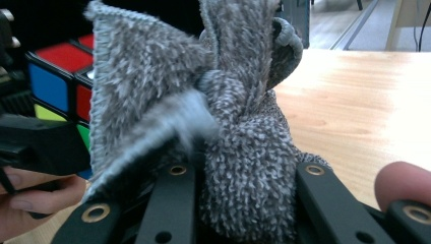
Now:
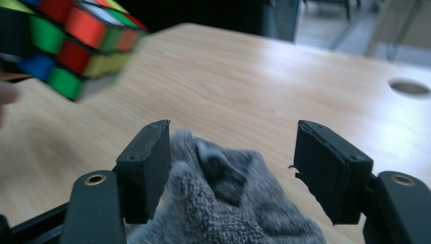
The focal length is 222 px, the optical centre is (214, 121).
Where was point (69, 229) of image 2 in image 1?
on the gripper
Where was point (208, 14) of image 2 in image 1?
hidden
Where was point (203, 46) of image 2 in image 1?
hidden
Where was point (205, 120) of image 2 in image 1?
hidden
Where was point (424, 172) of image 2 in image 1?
out of view
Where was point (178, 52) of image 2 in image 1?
hidden
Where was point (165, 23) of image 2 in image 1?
hidden
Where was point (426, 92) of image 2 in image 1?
out of view
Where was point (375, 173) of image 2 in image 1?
out of view
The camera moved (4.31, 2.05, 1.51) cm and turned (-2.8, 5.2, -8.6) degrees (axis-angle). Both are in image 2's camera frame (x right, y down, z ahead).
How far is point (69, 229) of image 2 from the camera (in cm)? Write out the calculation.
Same point in image 1: it moves with the camera, so can't triangulate
Estimated depth ≈ 4.7 cm
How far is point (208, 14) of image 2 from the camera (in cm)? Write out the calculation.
Same point in image 1: hidden, so can't triangulate
Estimated depth ≈ 147.1 cm
